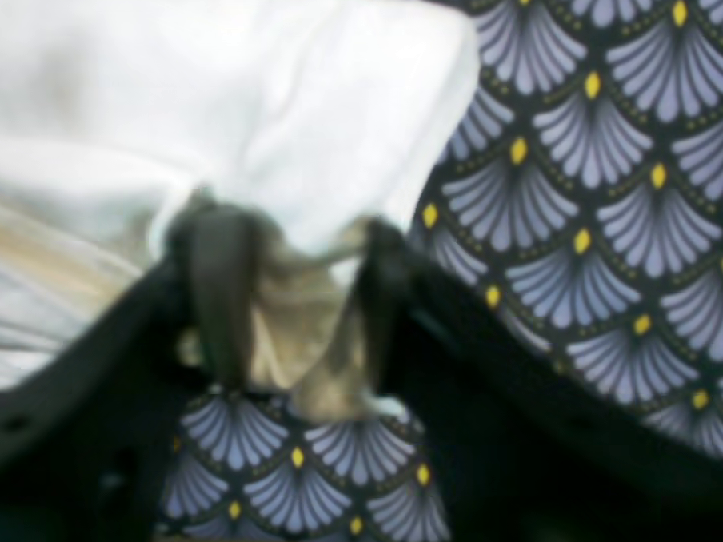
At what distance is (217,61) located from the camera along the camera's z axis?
0.077 meters

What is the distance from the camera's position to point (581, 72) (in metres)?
0.119

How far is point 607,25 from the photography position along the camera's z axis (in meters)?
0.118

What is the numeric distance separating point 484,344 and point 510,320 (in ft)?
0.204

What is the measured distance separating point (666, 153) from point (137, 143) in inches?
5.11

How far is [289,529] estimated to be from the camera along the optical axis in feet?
0.452

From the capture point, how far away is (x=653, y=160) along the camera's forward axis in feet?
0.409

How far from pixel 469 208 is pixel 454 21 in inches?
2.22

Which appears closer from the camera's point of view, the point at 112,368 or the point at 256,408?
the point at 112,368

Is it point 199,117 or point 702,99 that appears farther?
point 702,99

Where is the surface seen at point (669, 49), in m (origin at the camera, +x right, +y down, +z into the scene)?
(0.076, -0.055, 0.120)

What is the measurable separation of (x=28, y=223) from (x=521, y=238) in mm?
120

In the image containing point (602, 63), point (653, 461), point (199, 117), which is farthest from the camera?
point (602, 63)

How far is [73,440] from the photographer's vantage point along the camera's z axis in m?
0.053

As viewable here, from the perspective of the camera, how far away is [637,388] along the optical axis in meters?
0.138

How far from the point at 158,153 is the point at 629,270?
124mm

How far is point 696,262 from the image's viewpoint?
13.0cm

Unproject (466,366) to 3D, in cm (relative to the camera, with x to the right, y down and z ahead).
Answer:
(1.6, 1.5, 7.0)

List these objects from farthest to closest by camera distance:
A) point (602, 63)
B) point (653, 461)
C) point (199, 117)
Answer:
point (602, 63)
point (199, 117)
point (653, 461)

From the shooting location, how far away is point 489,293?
12.9 centimetres

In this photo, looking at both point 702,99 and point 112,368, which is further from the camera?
point 702,99

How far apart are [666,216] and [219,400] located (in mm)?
135

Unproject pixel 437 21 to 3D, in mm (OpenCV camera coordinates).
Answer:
(12, -41, 74)
